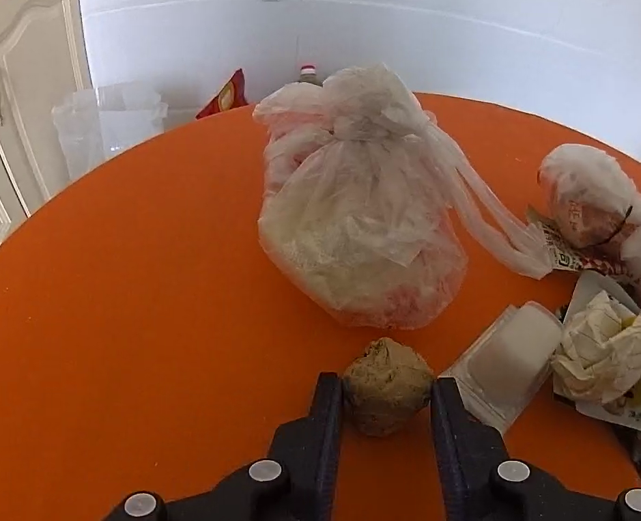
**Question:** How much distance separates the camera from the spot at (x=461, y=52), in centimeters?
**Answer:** Approx. 83 cm.

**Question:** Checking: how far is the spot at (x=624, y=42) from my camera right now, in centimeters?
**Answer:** Approx. 74 cm.

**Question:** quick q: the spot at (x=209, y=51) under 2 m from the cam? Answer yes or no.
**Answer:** Yes.

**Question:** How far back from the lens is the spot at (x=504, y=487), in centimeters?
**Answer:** Approx. 7 cm.

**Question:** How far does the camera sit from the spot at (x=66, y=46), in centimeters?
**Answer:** Approx. 75 cm.

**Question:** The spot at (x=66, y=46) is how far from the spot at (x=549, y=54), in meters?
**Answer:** Approx. 1.11 m.

